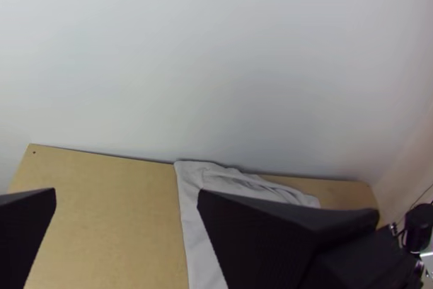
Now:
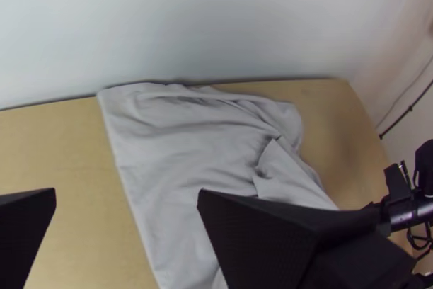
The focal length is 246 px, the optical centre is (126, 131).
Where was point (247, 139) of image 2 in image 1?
hidden
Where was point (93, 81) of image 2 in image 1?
[170, 151]
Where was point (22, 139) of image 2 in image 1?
[109, 181]
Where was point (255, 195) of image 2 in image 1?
hidden
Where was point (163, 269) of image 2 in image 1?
out of view
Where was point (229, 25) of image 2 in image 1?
[282, 129]
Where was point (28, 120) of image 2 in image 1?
[117, 167]
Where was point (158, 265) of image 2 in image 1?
out of view
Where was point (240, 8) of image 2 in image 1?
[292, 117]
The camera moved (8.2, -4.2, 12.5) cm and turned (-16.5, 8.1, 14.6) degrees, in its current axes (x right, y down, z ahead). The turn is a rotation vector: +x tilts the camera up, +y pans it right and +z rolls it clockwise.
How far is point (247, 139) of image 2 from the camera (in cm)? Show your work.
In image 1: hidden, so can't triangulate
Depth by eye: about 43.6 cm
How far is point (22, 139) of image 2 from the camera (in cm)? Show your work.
In image 1: (109, 181)
Lens distortion: too large to triangulate
Depth by eye: about 40.8 cm
